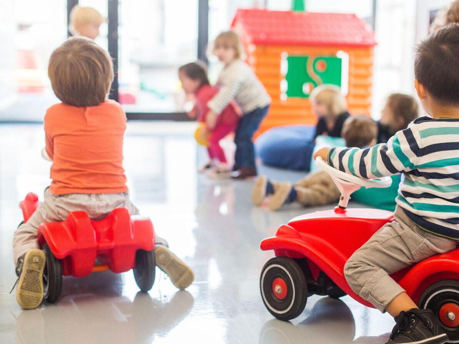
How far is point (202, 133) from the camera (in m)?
3.97
